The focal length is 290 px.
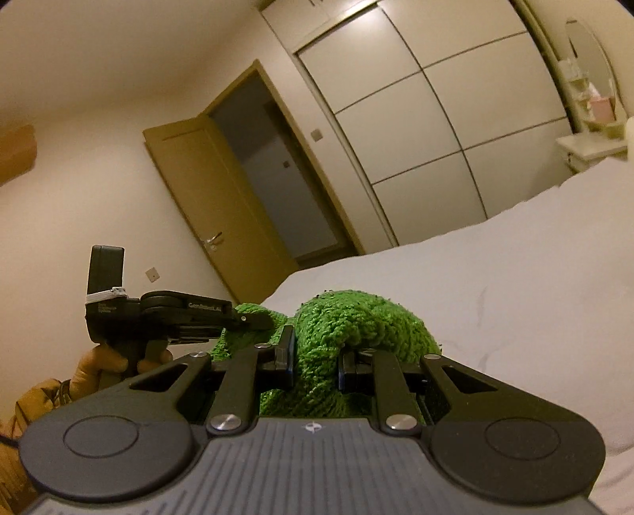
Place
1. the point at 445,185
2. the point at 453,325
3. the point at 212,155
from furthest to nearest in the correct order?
1. the point at 212,155
2. the point at 445,185
3. the point at 453,325

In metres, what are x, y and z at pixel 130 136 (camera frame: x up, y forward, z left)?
(1.054, 1.784, 1.448)

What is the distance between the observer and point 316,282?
129.8cm

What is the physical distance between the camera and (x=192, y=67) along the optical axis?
2.010 meters

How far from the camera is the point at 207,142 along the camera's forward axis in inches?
88.32

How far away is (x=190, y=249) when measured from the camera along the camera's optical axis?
6.898ft

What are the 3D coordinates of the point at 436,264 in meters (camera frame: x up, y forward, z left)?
(0.024, 0.889, -0.377)

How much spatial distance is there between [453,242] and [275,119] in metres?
2.804

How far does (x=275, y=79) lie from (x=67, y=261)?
76.90 inches

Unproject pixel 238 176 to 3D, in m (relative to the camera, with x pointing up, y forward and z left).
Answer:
(0.838, 2.442, 0.689)

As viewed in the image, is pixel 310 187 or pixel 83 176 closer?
pixel 83 176

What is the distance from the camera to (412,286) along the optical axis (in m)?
0.864

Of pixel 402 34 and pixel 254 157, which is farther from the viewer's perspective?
pixel 254 157

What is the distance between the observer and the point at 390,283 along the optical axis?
94.9 cm

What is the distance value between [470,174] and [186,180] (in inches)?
80.08

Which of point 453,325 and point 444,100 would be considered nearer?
point 453,325

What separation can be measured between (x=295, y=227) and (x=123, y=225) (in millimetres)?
2221

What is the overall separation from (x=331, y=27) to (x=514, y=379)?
2.151 m

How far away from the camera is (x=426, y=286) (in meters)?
0.819

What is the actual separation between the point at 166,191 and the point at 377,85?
1699mm

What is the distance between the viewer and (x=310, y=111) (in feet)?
6.420

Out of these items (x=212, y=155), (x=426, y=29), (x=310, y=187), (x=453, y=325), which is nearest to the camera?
(x=453, y=325)

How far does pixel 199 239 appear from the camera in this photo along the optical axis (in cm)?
210.6
